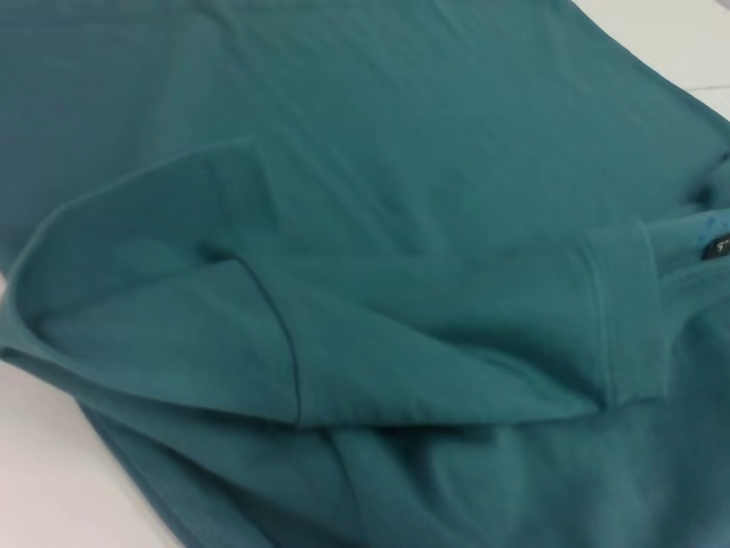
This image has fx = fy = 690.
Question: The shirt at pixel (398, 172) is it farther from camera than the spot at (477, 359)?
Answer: Yep

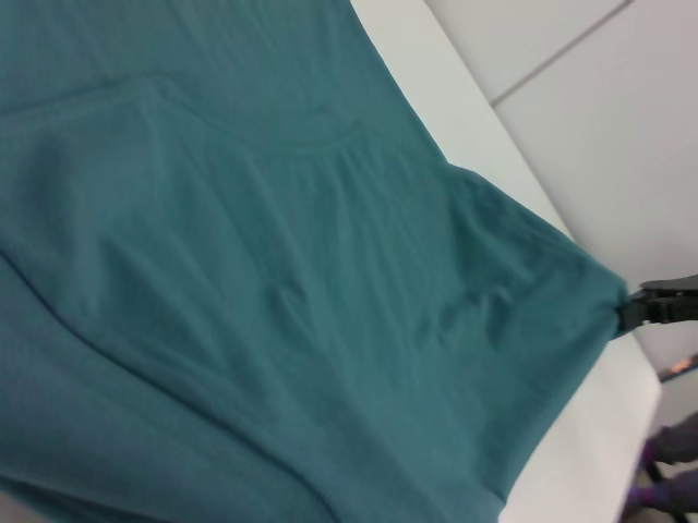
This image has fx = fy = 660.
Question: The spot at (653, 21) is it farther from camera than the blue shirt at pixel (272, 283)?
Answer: Yep

